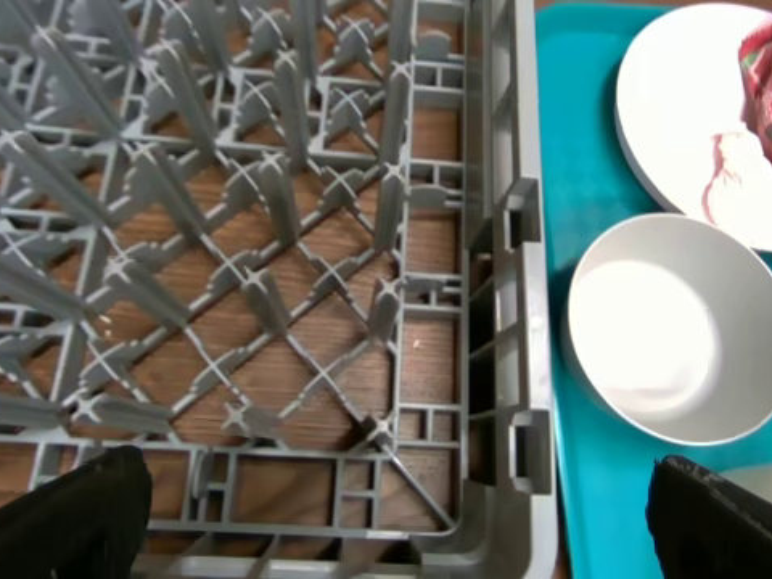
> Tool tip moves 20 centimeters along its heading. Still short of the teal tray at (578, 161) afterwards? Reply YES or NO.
YES
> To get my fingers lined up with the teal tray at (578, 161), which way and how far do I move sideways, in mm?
right 115
